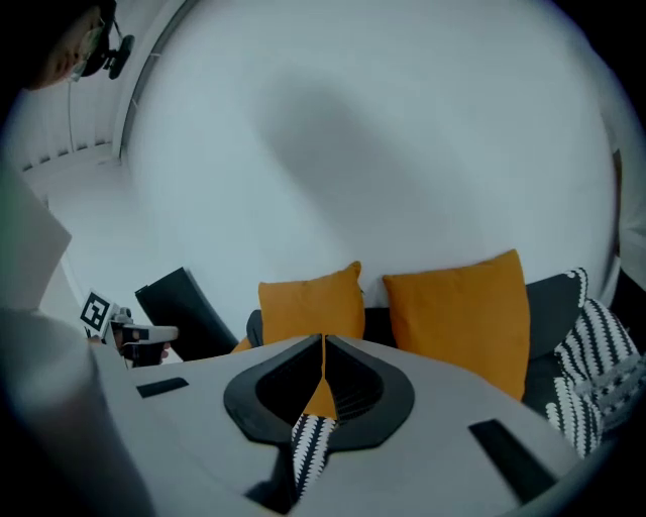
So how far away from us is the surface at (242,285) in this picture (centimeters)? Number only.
68.2
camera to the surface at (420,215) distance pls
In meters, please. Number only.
0.308
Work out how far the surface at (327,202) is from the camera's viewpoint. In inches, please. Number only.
14.9
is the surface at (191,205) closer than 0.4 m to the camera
No.
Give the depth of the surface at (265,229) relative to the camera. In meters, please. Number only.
0.489
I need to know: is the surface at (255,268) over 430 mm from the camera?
Yes.
